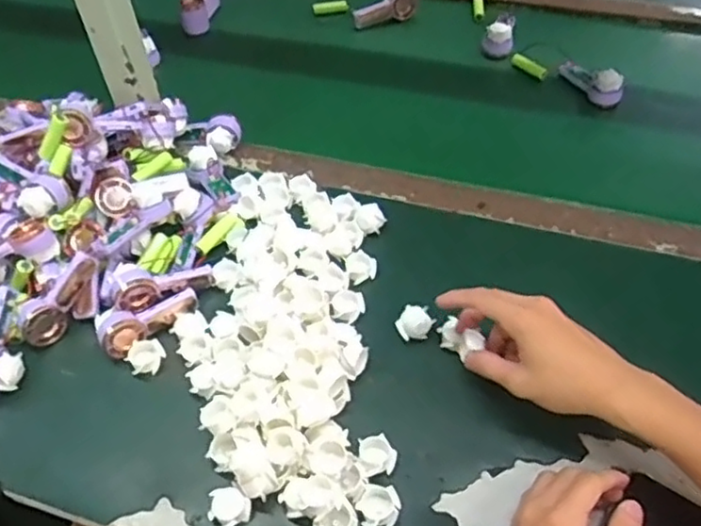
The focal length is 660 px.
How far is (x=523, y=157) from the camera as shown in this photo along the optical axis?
889 mm

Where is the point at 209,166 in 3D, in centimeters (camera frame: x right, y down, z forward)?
(-15.3, -10.5, 71.5)

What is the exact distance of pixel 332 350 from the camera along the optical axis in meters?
0.552

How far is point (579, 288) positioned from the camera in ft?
2.080

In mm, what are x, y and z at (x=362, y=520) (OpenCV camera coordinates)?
(9, 194, 497)

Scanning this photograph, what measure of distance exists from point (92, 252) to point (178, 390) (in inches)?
6.14

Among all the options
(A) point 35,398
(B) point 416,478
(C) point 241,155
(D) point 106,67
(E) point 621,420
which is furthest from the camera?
(C) point 241,155

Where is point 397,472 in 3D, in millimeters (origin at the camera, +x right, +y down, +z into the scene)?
(37, 167, 525)

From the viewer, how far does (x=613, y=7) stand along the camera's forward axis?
946mm

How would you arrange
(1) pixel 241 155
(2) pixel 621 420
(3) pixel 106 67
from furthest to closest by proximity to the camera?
(1) pixel 241 155 → (3) pixel 106 67 → (2) pixel 621 420

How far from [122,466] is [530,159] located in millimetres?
628

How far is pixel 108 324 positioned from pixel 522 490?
1.240 ft

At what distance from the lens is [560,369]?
48.1cm

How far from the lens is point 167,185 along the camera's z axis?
2.244ft

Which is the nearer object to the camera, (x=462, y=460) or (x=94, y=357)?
(x=462, y=460)

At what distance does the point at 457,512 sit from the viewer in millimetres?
507

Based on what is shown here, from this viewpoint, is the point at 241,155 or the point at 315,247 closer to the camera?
the point at 315,247

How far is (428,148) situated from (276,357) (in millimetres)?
527

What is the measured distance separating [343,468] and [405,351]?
131 millimetres

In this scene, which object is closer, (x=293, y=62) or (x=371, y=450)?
(x=371, y=450)

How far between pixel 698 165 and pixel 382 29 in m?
0.463

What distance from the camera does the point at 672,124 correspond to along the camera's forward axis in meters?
0.808

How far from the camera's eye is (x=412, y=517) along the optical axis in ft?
1.657
